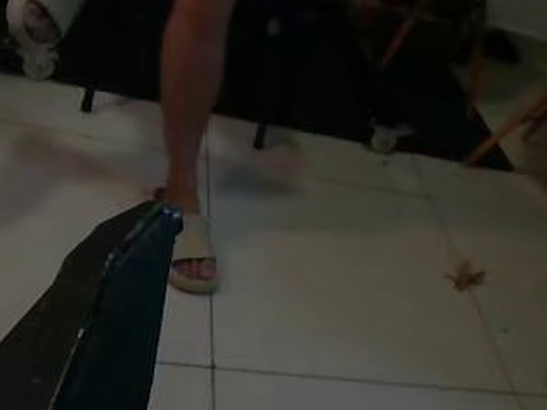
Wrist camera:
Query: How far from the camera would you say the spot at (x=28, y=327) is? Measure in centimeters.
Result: Roughly 8.1 cm.
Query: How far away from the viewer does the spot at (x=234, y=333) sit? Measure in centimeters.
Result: It's 113.3 cm away.
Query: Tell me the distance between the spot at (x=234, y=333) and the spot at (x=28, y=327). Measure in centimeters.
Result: roughly 106.8 cm
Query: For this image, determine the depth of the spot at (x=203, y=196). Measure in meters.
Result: The depth is 1.365 m.
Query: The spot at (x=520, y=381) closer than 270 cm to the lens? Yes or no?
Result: Yes
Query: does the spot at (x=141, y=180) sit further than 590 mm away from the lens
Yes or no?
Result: Yes
